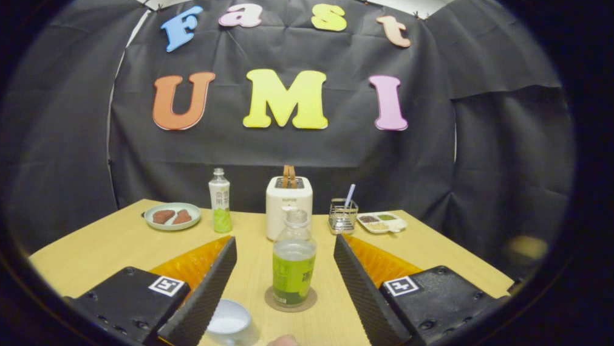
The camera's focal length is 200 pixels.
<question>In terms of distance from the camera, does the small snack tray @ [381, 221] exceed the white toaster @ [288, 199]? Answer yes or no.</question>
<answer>yes</answer>
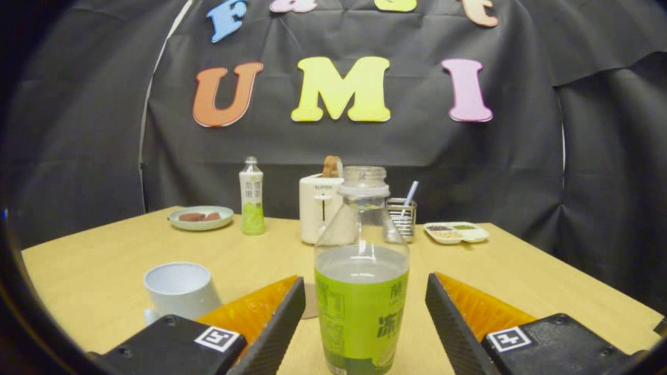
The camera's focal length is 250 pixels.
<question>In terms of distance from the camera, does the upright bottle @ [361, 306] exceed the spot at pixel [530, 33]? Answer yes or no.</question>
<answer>no</answer>
